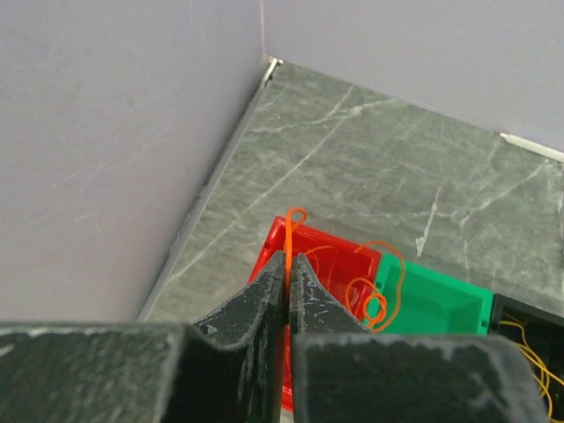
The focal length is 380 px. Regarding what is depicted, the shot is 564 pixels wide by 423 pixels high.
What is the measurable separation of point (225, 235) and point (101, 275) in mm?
156

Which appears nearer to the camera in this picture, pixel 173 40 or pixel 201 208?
pixel 173 40

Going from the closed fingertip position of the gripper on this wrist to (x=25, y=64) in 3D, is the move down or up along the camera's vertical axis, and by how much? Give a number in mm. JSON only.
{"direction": "up", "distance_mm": 101}

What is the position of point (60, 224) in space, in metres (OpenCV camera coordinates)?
(-0.166, 0.010, 0.295)

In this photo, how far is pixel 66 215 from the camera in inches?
11.69

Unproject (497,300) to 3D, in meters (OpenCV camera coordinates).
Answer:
(0.219, 0.090, 0.371)

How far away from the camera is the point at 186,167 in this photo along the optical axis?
466 mm

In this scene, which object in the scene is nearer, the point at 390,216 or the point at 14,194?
the point at 14,194

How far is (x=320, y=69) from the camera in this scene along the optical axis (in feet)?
1.886

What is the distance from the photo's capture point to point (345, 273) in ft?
1.402

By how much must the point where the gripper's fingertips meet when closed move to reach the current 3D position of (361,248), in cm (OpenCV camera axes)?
(8.1, 2.0, 24.7)

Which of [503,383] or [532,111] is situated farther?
[532,111]

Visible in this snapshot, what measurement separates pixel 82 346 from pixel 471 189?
547mm

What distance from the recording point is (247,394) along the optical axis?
0.180 ft

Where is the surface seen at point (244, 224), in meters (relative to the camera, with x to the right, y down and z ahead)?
(-0.047, 0.016, 0.492)

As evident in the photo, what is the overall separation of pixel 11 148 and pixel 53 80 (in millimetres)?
49

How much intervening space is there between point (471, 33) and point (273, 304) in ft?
1.536

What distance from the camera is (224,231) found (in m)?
0.489

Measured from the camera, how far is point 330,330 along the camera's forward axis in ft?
0.246

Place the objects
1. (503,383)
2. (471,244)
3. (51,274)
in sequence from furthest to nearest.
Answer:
(471,244), (51,274), (503,383)

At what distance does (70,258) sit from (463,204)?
45.4 centimetres

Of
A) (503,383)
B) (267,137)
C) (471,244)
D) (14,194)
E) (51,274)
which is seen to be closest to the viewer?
(503,383)

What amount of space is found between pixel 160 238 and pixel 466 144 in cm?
43.3

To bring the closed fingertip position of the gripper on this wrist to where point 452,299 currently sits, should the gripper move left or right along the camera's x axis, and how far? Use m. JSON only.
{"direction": "right", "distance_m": 0.185}

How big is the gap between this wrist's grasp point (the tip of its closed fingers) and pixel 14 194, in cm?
19.8

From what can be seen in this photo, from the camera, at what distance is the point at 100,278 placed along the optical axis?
36.9 cm

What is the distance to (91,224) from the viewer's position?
0.329 m
